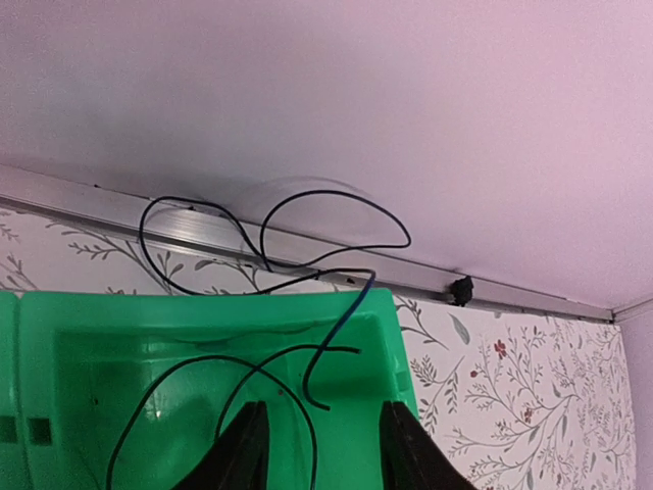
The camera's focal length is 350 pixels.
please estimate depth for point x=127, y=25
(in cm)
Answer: 9.4
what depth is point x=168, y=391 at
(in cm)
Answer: 13.4
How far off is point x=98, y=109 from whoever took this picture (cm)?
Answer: 12.8
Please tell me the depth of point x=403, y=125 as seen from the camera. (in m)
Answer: 0.147
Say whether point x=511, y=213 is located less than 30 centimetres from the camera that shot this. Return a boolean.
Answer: true
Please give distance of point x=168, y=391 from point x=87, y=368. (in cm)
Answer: 3.8
